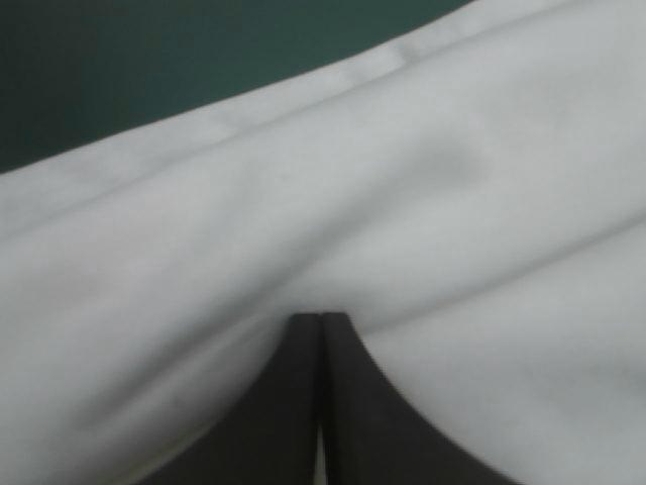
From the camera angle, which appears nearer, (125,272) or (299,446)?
(299,446)

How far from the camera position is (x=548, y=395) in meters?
0.128

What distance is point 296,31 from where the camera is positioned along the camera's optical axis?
0.123m

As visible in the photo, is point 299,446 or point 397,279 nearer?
point 299,446

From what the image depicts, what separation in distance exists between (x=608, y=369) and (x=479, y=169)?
0.203 feet

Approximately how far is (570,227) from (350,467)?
0.321ft

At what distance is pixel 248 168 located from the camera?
116mm

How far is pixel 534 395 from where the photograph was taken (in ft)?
0.417

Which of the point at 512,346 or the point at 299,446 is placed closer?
the point at 299,446

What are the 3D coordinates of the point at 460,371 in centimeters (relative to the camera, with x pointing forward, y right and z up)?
(12.5, 3.5, -3.8)

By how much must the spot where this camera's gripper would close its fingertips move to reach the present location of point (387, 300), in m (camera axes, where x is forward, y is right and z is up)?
(0.001, 0.015, 0.011)

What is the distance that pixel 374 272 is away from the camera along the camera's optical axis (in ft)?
0.394

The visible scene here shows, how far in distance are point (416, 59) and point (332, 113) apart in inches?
1.13

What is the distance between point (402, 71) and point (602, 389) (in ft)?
0.317

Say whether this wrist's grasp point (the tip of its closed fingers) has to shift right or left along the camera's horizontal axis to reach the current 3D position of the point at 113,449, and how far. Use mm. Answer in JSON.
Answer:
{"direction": "left", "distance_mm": 45}

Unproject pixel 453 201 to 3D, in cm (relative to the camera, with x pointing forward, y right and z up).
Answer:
(12.7, 3.4, 0.4)

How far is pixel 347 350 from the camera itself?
96mm

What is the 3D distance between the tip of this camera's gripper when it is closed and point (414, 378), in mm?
23

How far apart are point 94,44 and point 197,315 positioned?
66 mm

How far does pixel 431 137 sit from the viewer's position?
0.404ft

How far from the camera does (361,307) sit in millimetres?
120

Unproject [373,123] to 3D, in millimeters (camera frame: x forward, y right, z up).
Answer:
(121, 13, 23)

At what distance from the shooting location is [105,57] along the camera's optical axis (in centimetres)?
11.4
